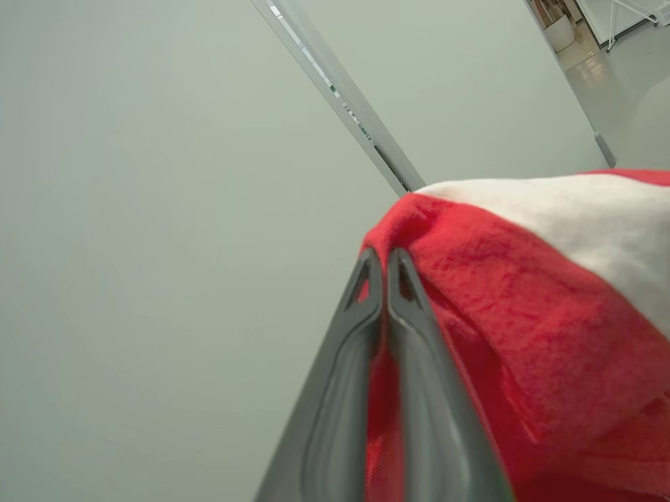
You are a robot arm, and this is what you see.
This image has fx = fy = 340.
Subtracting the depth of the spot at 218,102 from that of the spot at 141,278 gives -7.1 cm.
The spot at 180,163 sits 48.2 cm from the camera.
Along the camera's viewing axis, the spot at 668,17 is 237.0 cm out.
